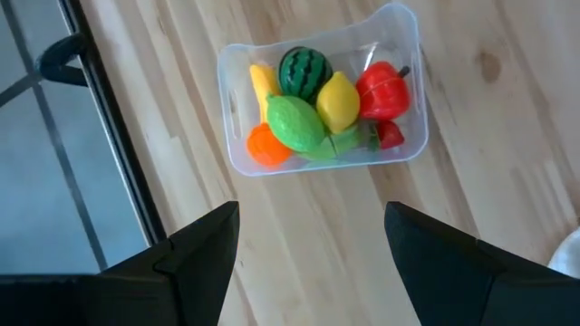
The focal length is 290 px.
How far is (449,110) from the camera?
0.321 meters

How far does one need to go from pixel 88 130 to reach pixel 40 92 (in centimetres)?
40.8

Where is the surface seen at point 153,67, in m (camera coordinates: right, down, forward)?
(-0.205, -0.145, 0.431)

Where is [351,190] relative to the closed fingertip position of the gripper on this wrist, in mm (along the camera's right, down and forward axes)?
(62, 12, 251)

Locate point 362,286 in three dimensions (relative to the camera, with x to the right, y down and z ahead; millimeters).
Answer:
(88, 152, 366)

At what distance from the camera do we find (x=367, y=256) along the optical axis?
0.362 metres

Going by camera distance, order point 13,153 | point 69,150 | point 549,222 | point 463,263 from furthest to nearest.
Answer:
point 13,153 → point 69,150 → point 549,222 → point 463,263

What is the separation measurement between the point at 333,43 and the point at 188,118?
0.225 metres

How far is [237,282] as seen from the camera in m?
0.419

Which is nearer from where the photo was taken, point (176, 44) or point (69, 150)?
point (176, 44)

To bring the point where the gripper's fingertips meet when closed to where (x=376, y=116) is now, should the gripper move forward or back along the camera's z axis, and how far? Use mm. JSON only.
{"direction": "forward", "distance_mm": 192}

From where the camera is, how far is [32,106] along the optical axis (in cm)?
171.6

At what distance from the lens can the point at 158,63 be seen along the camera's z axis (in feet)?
1.404

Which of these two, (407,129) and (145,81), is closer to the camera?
(407,129)

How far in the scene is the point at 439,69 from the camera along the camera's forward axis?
321 millimetres

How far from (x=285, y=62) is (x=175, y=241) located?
0.275 metres

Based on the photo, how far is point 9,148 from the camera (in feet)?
5.957

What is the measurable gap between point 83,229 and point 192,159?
1.689 metres

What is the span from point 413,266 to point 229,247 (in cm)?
5.7

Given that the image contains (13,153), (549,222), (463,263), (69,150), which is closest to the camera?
(463,263)

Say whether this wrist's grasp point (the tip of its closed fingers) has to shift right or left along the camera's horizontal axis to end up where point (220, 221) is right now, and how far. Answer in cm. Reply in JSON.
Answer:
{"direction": "left", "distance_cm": 3.1}

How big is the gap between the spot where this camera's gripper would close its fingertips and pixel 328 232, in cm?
27.5

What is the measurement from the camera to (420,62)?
0.319m

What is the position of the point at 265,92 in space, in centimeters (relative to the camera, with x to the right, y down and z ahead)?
(-3.1, -8.2, 33.1)

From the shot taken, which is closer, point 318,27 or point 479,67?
point 479,67

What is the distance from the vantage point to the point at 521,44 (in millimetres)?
296

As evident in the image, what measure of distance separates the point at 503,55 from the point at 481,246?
0.318m
